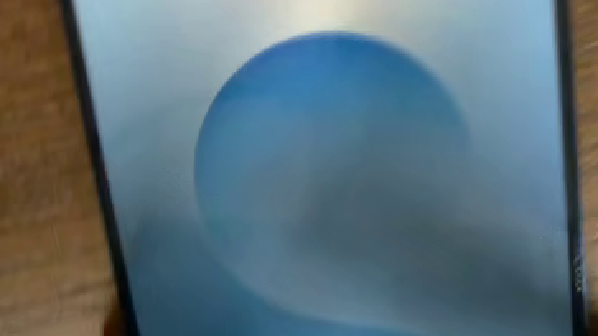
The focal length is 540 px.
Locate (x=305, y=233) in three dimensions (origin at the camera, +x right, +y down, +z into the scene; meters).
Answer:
(0.001, 0.012, 0.095)

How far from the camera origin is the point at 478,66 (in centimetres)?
8.8

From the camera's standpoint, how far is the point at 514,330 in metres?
0.09

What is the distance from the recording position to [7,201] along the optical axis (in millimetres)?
103

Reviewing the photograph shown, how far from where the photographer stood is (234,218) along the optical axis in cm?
9.6

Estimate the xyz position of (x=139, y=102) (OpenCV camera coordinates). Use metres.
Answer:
(-0.027, -0.011, 0.097)

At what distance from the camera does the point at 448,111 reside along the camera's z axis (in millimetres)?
89

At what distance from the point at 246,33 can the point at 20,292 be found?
0.06 m

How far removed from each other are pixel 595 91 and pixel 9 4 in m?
0.10

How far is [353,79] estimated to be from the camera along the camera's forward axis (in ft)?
0.30

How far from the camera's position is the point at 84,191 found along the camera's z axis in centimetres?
10.1

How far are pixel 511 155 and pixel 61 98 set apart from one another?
79mm

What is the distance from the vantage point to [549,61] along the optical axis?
0.09 meters

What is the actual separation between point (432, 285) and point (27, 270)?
0.07 m

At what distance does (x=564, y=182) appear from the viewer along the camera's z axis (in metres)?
0.09

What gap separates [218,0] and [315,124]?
26 mm

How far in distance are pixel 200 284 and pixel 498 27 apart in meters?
0.07

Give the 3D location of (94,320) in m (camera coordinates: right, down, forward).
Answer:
(-0.037, 0.028, 0.104)
